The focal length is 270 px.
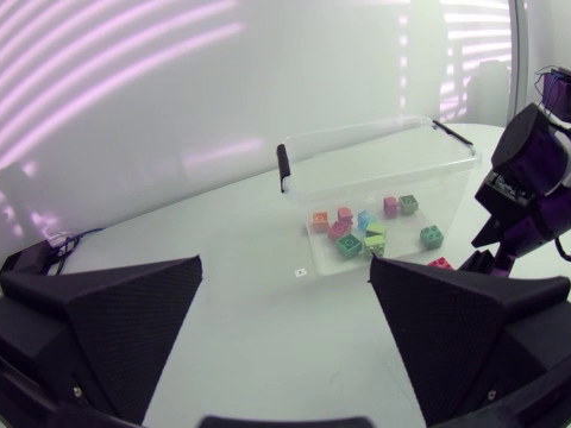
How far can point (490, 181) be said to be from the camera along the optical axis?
213 millimetres

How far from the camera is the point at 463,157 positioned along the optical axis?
329 mm

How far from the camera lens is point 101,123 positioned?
52.8 cm

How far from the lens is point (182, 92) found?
56.6cm

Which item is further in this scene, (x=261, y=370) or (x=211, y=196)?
(x=211, y=196)

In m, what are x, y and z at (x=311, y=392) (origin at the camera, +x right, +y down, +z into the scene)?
(0.031, 0.219, 0.275)

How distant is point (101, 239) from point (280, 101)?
61.7cm

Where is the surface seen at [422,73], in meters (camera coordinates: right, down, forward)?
(0.471, -0.470, 0.739)

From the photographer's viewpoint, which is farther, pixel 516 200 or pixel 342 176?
pixel 342 176

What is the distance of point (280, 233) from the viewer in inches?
20.74

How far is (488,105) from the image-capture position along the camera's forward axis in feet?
3.039

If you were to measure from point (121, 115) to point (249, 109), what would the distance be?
0.328m

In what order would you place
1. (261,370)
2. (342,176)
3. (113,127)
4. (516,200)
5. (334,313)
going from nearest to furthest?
(516,200), (261,370), (334,313), (342,176), (113,127)

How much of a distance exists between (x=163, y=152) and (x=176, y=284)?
2.091 feet

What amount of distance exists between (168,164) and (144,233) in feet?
0.619

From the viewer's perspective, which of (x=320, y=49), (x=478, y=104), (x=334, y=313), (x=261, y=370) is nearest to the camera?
(x=261, y=370)

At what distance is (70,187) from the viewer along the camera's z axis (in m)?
0.572

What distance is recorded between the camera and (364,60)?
2.171ft

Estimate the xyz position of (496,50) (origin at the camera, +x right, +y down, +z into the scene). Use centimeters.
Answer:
(98.7, -73.0, 78.1)

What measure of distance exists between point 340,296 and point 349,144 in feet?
0.844

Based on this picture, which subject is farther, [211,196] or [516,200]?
[211,196]

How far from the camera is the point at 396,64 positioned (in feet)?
2.289

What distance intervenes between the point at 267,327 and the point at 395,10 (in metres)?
0.888
